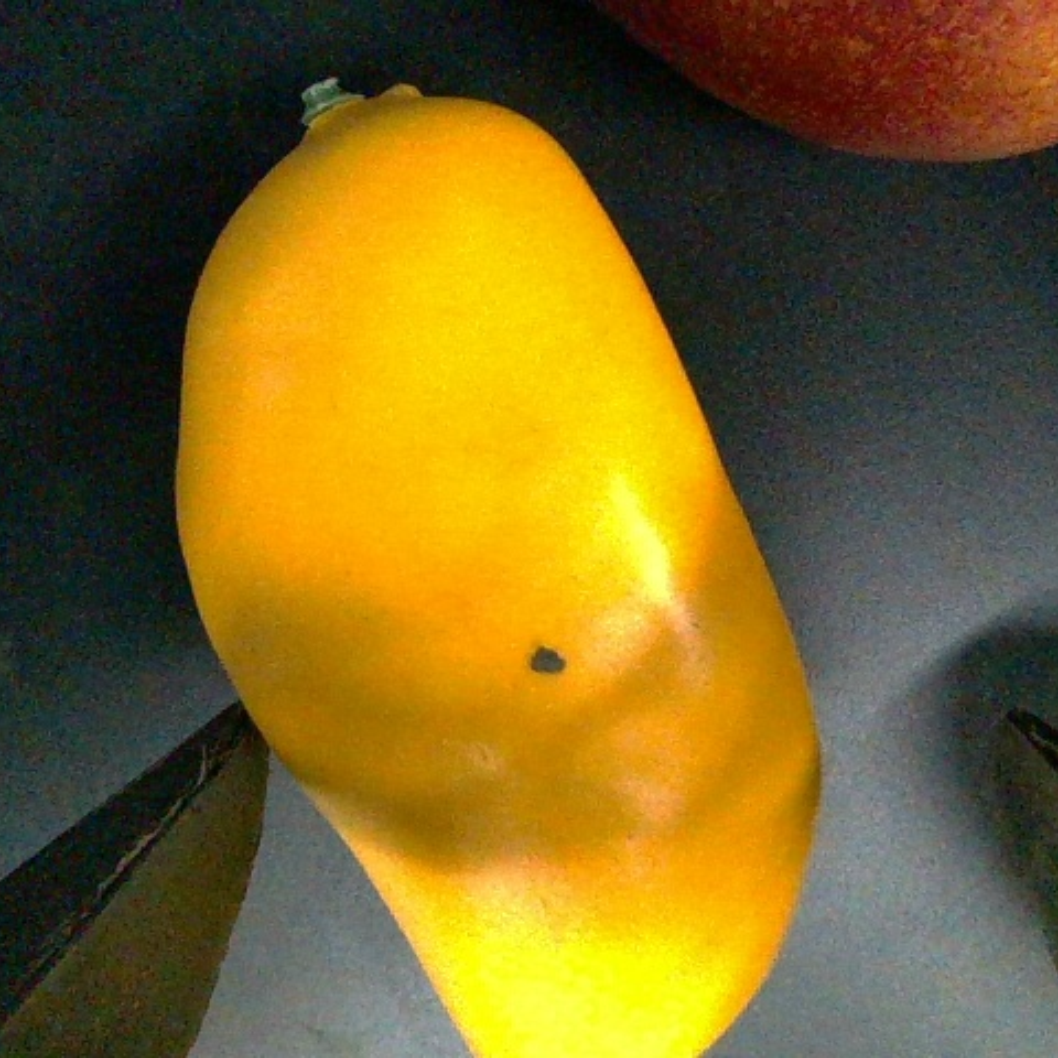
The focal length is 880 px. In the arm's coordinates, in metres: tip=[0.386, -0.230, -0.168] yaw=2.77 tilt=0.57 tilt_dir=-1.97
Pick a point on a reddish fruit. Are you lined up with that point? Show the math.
Reddish fruit: pixel (909, 58)
Where the gripper would land: (625, 736)
Gap right in the image ≈ 0.026 m
Gap up in the image ≈ 0.071 m
Image right, in the arm's axes = (cos(yaw), sin(yaw)) = (cos(2.77), sin(2.77)) = (-0.932, 0.363)
Image up, in the arm's axes = (-sin(yaw), cos(yaw)) = (-0.363, -0.932)
Move = gap right × image right + gap up × image up = 0.026 × (-0.932, 0.363) + 0.071 × (-0.363, -0.932) = (-0.050, -0.057) m
New position = tip + move = (0.386, -0.230) + (-0.050, -0.057) = (0.336, -0.287) m
Distance to move = √((-0.050)² + (-0.057)²) = 0.076 m
Lined up (within 0.02 m)? 0.076 ≥ 0.02, so no
